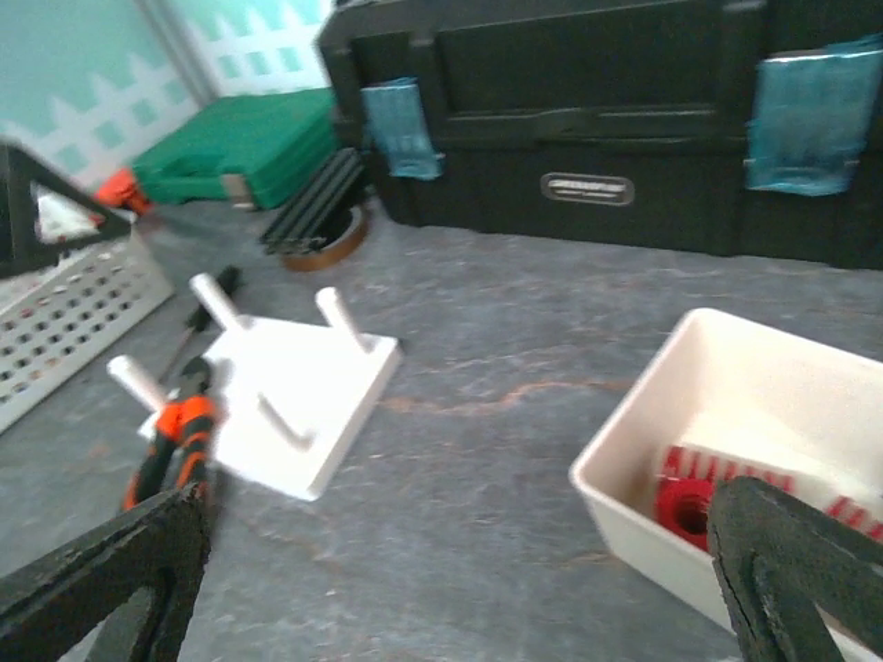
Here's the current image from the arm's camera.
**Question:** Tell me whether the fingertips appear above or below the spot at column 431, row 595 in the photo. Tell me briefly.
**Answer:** In the photo, the fingertips are above the spot at column 431, row 595.

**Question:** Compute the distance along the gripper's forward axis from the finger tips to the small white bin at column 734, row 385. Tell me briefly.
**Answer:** The small white bin at column 734, row 385: 0.150m.

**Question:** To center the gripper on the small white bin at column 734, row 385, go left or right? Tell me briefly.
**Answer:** Right.

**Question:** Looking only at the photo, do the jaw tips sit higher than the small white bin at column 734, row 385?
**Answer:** No.

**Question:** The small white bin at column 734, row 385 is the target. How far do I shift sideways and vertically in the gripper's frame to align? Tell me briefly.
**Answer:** You'd move 0.140m to the right and 0.068m down.

